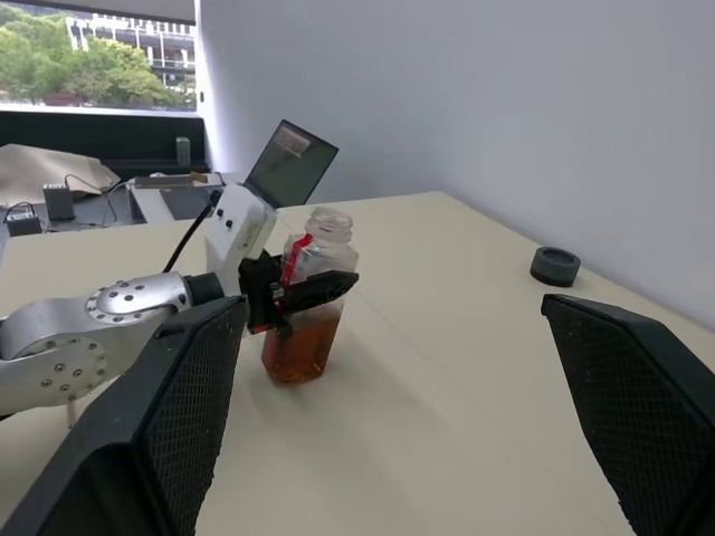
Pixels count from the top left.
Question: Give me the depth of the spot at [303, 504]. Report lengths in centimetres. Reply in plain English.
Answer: Around 30.0 centimetres.

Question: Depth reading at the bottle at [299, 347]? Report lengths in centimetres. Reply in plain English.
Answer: It's about 37.6 centimetres away.

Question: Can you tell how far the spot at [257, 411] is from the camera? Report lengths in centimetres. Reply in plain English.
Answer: 36.5 centimetres or so.

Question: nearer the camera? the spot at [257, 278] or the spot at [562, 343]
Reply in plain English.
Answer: The spot at [562, 343] is nearer the lens.

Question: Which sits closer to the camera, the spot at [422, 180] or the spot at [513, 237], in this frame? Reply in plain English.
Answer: The spot at [513, 237] is the nearer one.

